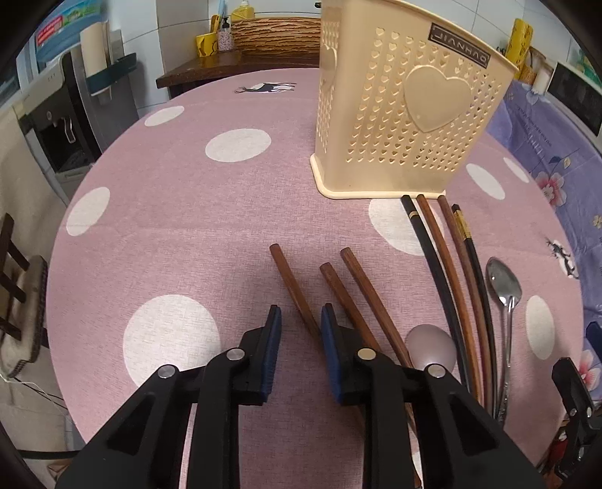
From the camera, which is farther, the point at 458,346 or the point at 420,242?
the point at 420,242

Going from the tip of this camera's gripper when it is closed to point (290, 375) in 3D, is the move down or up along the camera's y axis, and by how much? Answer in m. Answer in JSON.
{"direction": "down", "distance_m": 0.032}

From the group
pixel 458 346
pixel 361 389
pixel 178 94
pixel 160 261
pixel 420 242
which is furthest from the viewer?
pixel 178 94

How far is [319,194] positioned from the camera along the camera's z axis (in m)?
0.183

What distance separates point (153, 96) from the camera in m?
0.555

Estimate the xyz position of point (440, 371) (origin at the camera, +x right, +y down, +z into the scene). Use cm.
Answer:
(4.9, 4.2, 6.2)

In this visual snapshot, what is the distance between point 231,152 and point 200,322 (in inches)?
6.55

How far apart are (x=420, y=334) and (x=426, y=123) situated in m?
0.138

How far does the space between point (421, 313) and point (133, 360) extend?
188mm

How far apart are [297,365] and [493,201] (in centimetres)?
28.4

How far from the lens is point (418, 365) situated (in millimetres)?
115

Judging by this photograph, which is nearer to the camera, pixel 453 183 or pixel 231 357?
pixel 231 357

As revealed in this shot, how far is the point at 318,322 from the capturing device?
128 mm

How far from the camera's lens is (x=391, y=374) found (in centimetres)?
6.5

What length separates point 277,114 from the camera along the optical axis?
0.858 feet

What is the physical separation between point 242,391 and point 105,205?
232 mm

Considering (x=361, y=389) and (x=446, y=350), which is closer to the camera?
(x=361, y=389)

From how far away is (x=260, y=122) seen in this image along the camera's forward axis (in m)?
0.248

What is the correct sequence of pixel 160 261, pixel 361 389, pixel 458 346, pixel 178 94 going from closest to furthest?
pixel 361 389
pixel 458 346
pixel 160 261
pixel 178 94

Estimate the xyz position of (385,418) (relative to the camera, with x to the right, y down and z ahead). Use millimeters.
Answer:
(23, 45, 47)

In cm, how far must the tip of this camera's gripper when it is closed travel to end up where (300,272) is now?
2.6

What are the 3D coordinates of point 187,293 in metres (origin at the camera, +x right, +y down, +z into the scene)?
(-0.073, 0.026, 0.132)

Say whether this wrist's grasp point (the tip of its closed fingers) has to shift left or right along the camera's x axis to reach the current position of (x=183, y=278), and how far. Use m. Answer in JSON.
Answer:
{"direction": "left", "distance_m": 0.078}

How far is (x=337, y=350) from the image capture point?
82mm

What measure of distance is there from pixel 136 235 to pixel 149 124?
23.6cm

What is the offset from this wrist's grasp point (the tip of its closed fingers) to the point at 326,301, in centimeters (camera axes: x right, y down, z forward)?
(1.5, -0.5, 0.5)

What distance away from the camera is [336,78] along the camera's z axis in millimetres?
102
